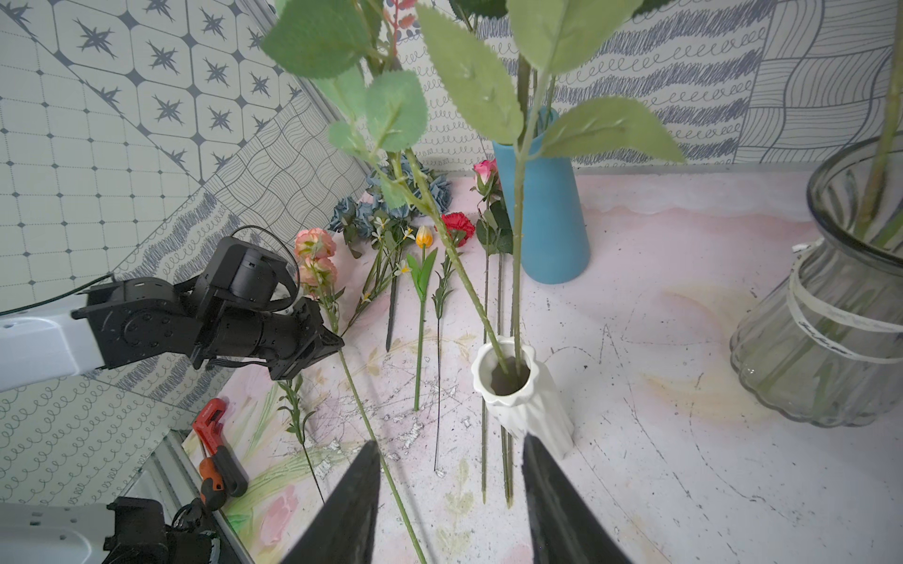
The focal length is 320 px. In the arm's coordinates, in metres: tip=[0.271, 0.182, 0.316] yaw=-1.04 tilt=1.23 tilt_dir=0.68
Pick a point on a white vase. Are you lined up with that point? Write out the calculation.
White vase: at (531, 412)
Spot straight below the gripper: (571, 545)
Gap right in the image ≈ 0.005 m (measured in the arm's xy plane; from this camera angle, the point appears left of the landing spot)
Gap up in the image ≈ 0.063 m
Image right, in the arm's axes = (cos(yaw), sin(yaw)) = (cos(-1.04), sin(-1.04)) = (0.506, -0.862)
Image up, in the arm's axes = (-sin(yaw), cos(yaw)) = (0.862, 0.506)
Move = gap right × image right + gap up × image up = 0.005 × (0.506, -0.862) + 0.063 × (0.862, 0.506) = (0.057, 0.028) m
Target = tip + move = (0.271, 0.182) + (0.057, 0.028) = (0.328, 0.210) m
Length of the move = √(0.057² + 0.028²) = 0.064 m
Lined up (within 0.02 m)? 0.064 ≥ 0.02, so no
